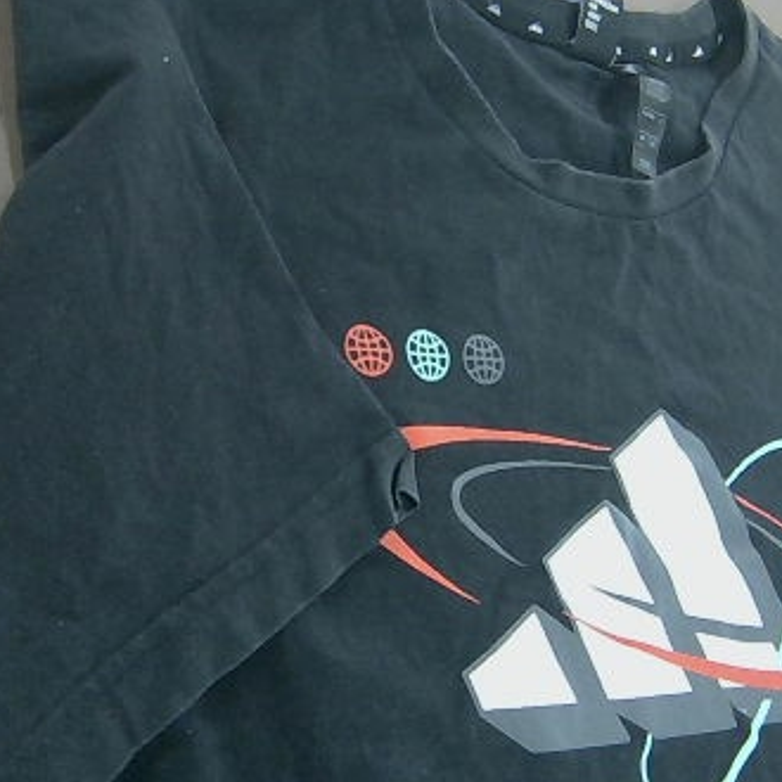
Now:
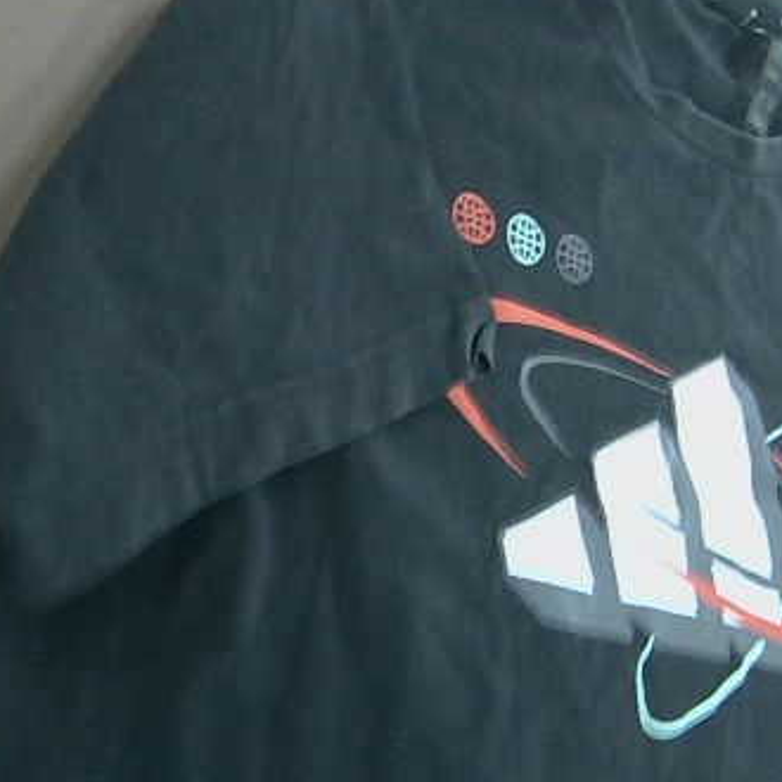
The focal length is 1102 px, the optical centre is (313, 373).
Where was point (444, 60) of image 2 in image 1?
[302, 198]
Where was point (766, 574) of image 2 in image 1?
[756, 623]
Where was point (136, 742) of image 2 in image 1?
out of view
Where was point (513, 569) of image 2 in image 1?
[486, 705]
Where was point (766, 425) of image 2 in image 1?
[722, 469]
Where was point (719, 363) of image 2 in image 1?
[659, 420]
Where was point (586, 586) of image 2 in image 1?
[567, 697]
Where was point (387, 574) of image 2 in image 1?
[353, 755]
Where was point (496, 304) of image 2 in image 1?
[409, 433]
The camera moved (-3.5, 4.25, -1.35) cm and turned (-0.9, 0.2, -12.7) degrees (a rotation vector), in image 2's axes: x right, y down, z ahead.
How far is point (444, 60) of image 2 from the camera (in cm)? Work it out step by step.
In image 1: (302, 198)
Lens distortion: small
With the camera's turn undone = (302, 198) rotated by (0.9, -0.2, 12.7) degrees = (339, 182)
Parallax in y = 182 - 60 = 122 px
Pixels from centre = 182 - 373 = -191 px
Depth = (focal length * move down - pixels from centre * move ahead) / parallax = (1102 * 4.25 - (-191) * (-1.35)) / 122 = (4683.5 - 257.85) / 122 = 4425.65 / 122 = 36.3 cm
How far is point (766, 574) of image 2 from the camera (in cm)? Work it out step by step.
In image 1: (756, 623)
Lens distortion: small
With the camera's turn undone = (756, 623) rotated by (0.9, -0.2, 12.7) degrees = (686, 695)
Parallax in y = 695 - 574 = 121 px
Pixels from centre = 695 - 373 = 322 px
Depth = (focal length * move down - pixels from centre * move ahead) / parallax = (1102 * 4.25 - 322 * (-1.35)) / 121 = (4683.5 - (-434.7)) / 121 = 5118.2 / 121 = 42.3 cm
